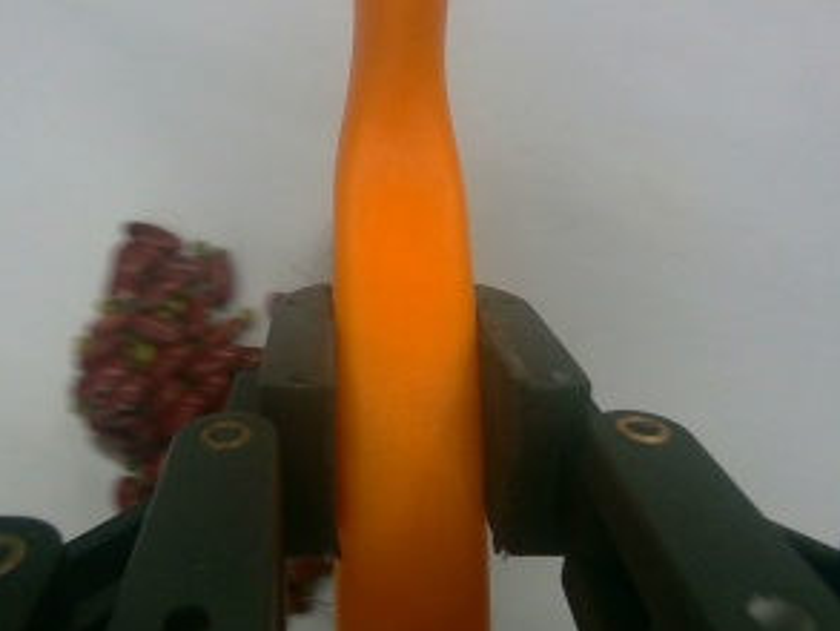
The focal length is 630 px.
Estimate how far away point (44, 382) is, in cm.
16.1
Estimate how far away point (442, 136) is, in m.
0.083
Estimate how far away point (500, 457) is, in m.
0.080
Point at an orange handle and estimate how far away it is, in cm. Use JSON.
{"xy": [414, 532], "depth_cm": 7.9}
